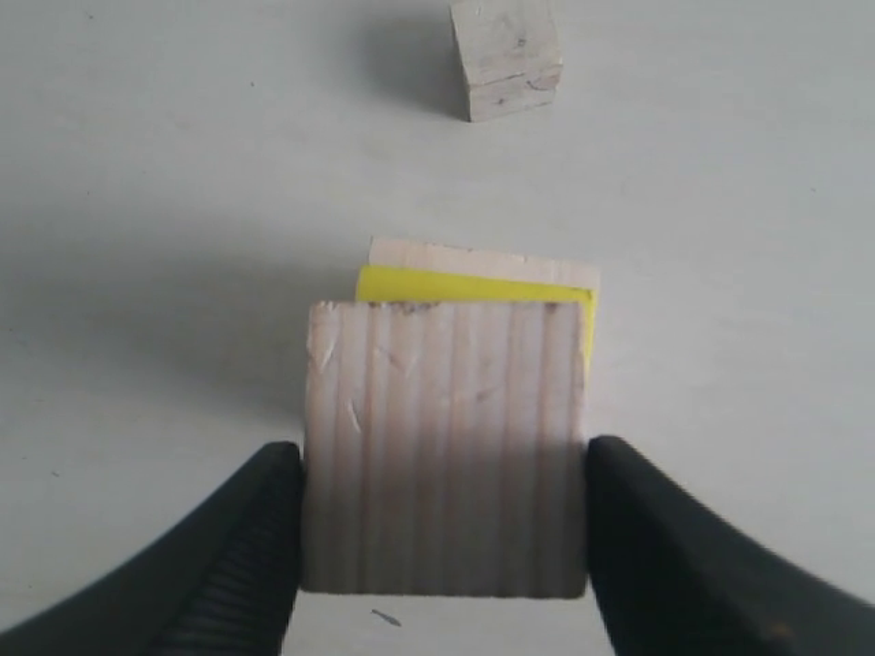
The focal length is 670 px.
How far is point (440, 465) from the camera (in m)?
0.121
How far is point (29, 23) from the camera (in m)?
0.330
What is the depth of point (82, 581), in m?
0.076
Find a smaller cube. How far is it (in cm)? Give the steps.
Position in the image: (506, 37)
Endpoints: (460, 62), (558, 44)
Size in pixels = sqrt((558 - 460)^2 + (62 - 44)^2) = 100 px
True size: about 3.9 cm
Distance = focal length * true size / size in pixels = 670 * 3.9 / 100 = 26.1 cm
